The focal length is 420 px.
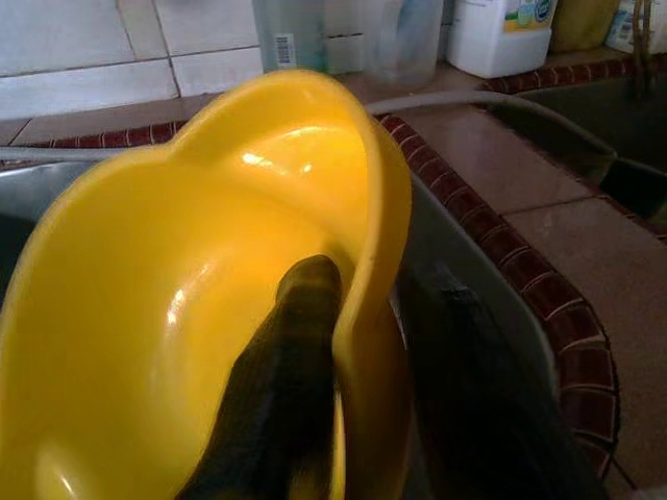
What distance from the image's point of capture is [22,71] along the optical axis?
37.0cm

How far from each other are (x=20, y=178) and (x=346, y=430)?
378 mm

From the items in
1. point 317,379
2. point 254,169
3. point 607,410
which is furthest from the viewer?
point 607,410

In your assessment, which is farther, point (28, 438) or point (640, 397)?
point (640, 397)

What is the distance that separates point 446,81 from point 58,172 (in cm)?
35.2

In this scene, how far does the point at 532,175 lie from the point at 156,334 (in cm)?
24.2

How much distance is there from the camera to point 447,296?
70 mm

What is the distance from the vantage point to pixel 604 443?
0.474ft

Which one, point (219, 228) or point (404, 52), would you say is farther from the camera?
point (404, 52)

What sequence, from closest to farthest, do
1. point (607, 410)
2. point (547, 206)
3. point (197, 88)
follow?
point (607, 410) < point (547, 206) < point (197, 88)

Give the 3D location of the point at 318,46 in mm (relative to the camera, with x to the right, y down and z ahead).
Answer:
(-13, -173, 364)

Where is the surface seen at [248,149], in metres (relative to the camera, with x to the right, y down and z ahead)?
(-0.023, -0.026, 0.114)

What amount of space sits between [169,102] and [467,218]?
0.311m

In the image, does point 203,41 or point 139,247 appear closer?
point 139,247

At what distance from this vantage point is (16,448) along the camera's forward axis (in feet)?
0.402

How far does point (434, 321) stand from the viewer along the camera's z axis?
67 mm

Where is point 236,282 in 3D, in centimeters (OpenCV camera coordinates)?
(-3.3, 1.3, 14.0)

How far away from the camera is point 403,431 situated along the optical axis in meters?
0.075

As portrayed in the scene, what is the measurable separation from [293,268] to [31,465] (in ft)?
0.345

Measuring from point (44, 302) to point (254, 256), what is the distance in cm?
6.6

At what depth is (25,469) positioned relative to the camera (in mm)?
123

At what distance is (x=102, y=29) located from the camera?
36.7 centimetres

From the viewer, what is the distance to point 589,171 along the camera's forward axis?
41.5 centimetres
